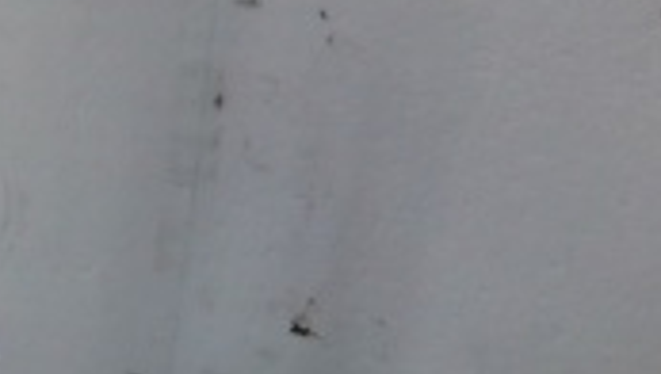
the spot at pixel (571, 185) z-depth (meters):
0.250
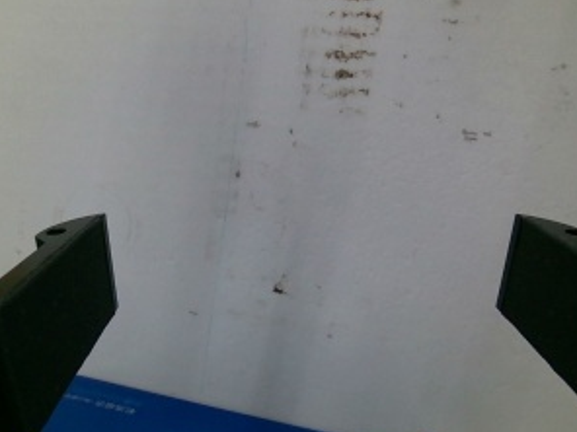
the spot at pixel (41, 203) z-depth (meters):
0.275
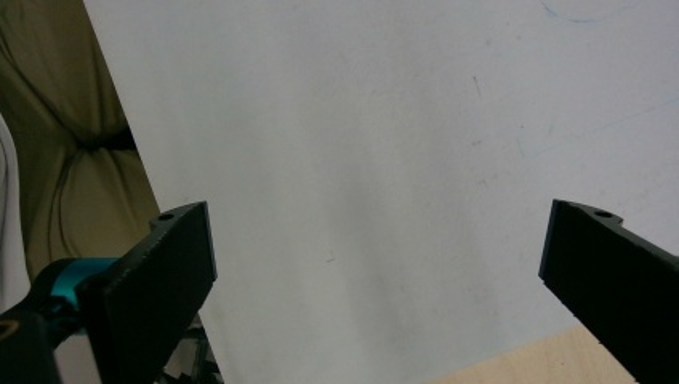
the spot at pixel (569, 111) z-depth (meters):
0.244
